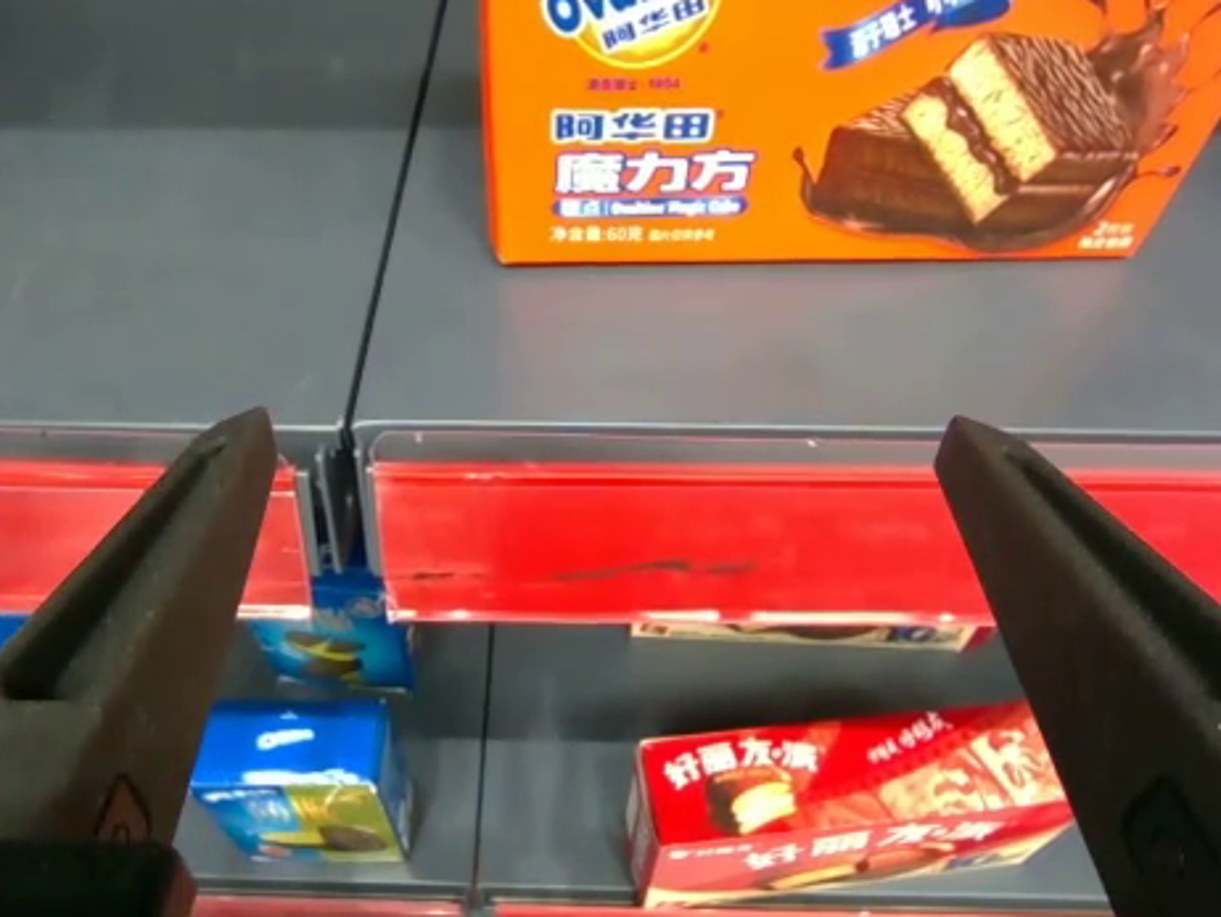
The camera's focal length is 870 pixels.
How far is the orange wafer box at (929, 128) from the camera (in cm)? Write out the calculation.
Real size ≈ 17.6 cm
Endpoints: (487, 128), (1214, 128)
Apparent size = 1214 − 487 = 727 px
Depth = focal length × real size ÷ apparent size = 870 × 17.6 ÷ 727 = 21.1 cm
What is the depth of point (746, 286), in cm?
23.1
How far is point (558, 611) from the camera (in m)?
0.216
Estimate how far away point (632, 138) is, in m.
0.210
